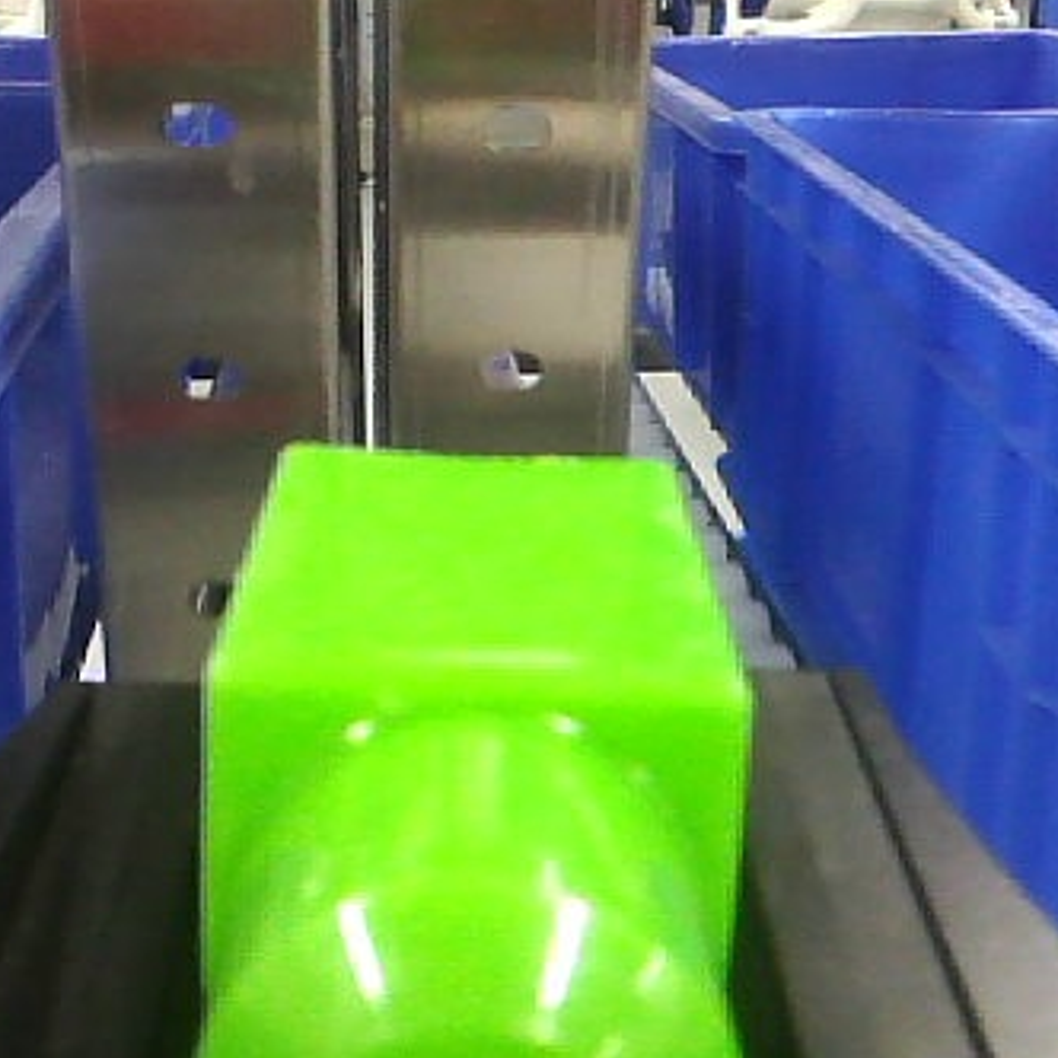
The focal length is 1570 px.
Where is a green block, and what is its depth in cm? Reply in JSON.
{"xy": [470, 862], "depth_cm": 7.9}
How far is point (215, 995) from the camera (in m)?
0.082
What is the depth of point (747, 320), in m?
0.607
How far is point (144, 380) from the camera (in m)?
0.286
